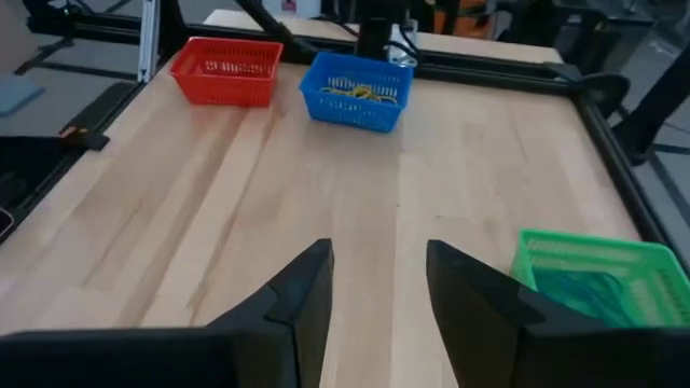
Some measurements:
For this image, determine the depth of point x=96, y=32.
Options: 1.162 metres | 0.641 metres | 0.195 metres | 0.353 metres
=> 0.641 metres
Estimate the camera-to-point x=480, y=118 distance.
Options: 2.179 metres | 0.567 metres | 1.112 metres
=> 0.567 metres
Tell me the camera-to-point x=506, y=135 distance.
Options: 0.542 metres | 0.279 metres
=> 0.542 metres
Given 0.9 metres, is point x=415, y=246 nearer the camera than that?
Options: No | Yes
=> Yes
